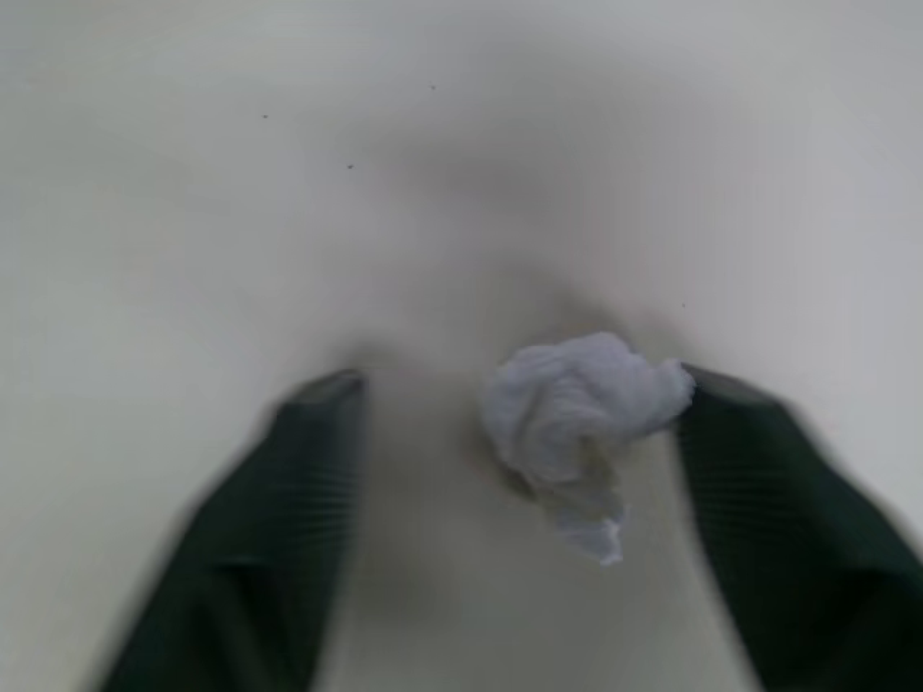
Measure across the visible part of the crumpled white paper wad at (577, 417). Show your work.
Actual size: about 3.2 cm
Edges: (539, 502), (615, 335)
Size in the image = sqrt((615 - 539)^2 + (502 - 335)^2) = 183 px
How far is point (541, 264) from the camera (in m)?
0.119
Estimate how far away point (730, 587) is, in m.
0.076
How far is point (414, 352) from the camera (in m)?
0.111
